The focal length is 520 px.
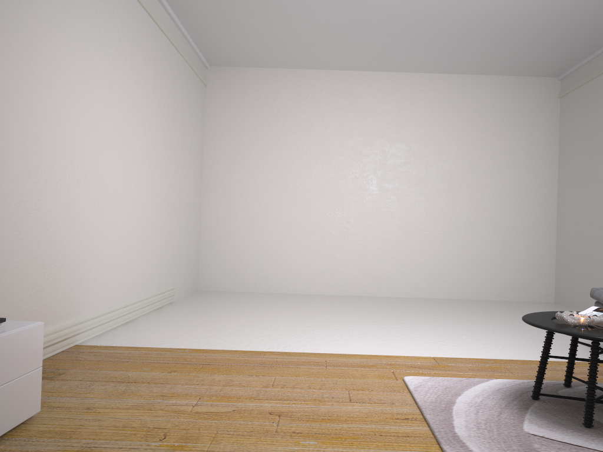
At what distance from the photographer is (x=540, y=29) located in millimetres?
5795

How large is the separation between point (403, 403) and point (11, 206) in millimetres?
2399

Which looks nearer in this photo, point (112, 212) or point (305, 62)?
point (112, 212)

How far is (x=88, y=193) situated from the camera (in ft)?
12.7

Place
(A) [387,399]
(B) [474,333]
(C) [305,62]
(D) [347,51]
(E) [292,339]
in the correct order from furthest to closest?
(C) [305,62] → (D) [347,51] → (B) [474,333] → (E) [292,339] → (A) [387,399]

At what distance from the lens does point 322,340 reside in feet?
13.9

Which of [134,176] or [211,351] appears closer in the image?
[211,351]

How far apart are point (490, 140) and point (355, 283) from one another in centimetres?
281

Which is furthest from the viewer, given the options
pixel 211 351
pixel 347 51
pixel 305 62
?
pixel 305 62

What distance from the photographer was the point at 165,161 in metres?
5.72

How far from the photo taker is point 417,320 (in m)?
5.41

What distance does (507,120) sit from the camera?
7.45 meters

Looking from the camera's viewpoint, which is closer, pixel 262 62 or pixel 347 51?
pixel 347 51

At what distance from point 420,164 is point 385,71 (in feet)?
4.65

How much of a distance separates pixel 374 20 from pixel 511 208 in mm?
3390

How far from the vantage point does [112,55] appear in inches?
166

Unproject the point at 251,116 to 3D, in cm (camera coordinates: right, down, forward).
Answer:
(-102, -158, 746)

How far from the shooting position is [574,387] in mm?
3027

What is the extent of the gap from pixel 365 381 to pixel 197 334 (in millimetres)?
1798

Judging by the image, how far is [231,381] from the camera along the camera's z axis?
295 centimetres

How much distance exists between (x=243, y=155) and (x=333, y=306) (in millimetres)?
2647

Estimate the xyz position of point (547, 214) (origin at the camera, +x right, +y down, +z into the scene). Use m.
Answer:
(3.21, -0.17, 7.43)

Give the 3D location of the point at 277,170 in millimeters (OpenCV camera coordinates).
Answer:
(-647, -803, 7449)
